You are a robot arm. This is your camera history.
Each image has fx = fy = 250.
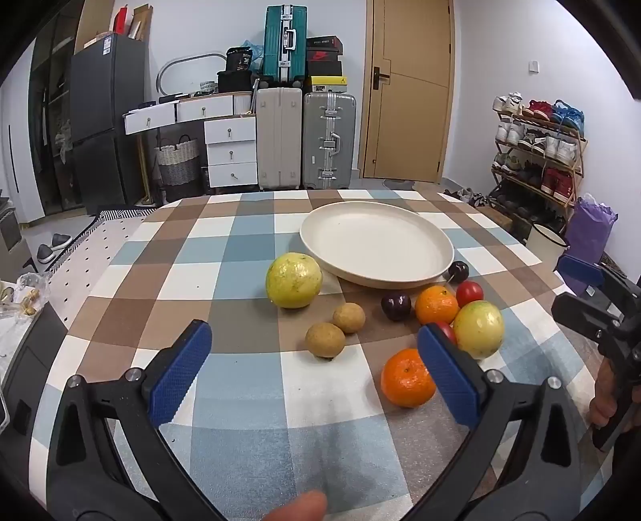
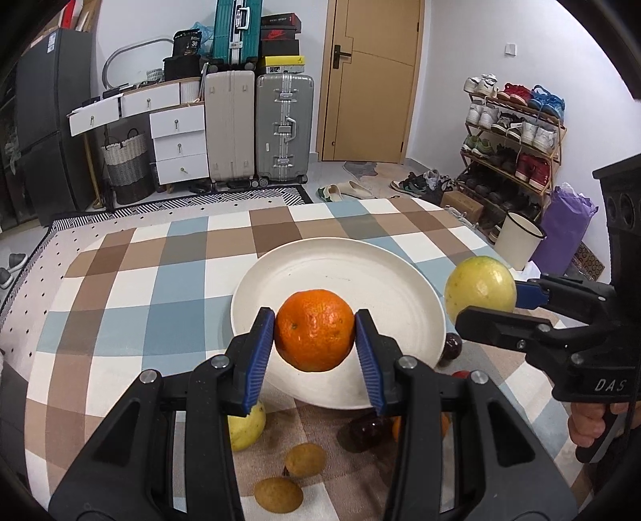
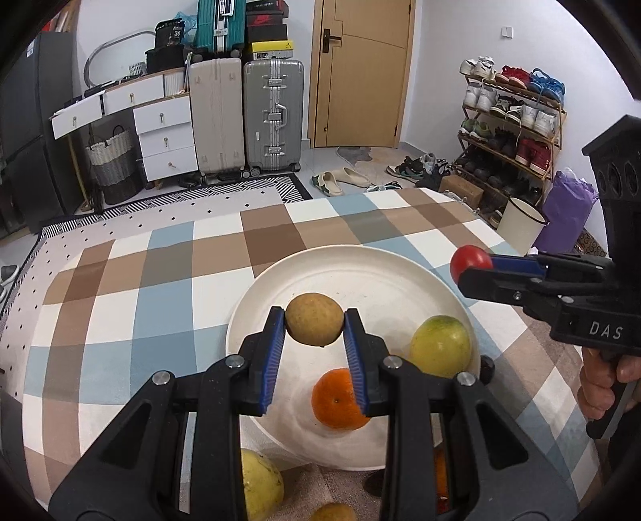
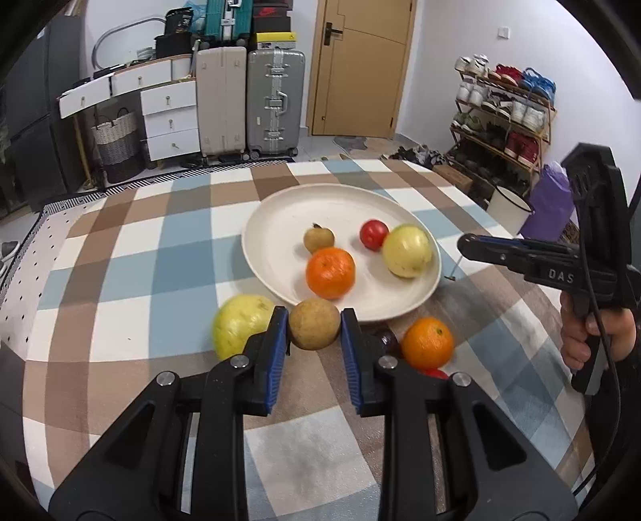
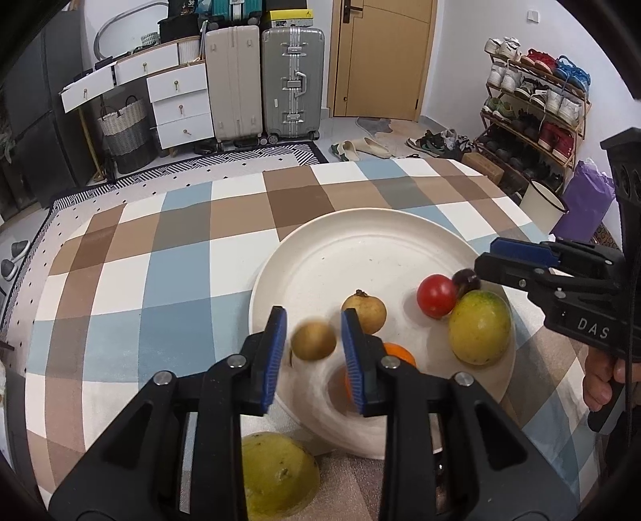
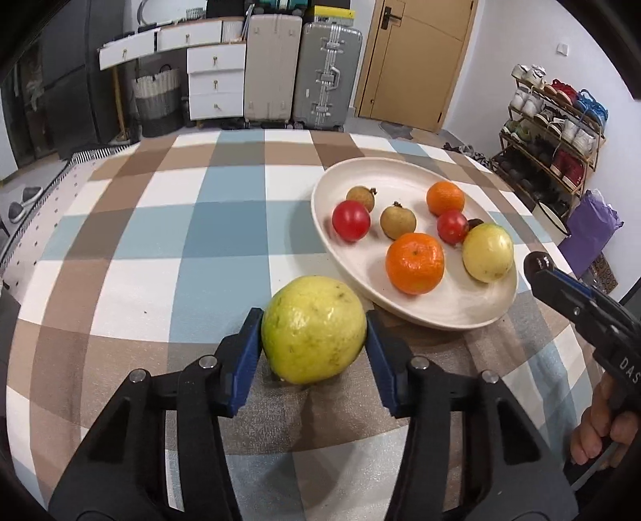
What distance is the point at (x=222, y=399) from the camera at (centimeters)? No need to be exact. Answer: 6 cm from the camera.
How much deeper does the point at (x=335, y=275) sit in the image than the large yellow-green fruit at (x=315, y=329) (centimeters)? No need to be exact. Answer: About 8 cm further away.
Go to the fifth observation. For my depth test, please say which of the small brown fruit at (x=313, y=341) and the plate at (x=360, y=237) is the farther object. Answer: The plate, I'd say.
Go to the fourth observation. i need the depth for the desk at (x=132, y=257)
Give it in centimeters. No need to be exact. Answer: 22 cm, roughly.
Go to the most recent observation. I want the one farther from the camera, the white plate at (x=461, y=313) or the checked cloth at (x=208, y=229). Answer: That would be the checked cloth.
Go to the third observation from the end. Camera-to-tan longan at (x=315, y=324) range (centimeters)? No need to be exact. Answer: 10 cm.
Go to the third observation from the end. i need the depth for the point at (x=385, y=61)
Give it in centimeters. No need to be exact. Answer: The depth is 168 cm.
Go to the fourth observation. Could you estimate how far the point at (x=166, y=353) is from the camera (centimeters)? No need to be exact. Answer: 15 cm or so.
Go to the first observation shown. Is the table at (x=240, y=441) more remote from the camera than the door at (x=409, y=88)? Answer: No.
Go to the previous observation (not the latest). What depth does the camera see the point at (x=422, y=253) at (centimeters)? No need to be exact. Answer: The camera is 21 cm from the point at (x=422, y=253).
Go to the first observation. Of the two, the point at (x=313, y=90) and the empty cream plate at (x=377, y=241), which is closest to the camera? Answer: Looks like the empty cream plate at (x=377, y=241).
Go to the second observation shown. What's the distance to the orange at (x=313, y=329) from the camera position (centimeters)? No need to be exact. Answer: 10 cm.
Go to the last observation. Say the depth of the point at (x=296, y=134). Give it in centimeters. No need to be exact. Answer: Its depth is about 33 cm.
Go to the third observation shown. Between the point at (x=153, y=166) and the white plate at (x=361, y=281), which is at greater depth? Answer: Farther: the point at (x=153, y=166)
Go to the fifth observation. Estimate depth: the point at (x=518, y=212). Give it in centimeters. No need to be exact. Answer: About 29 cm.
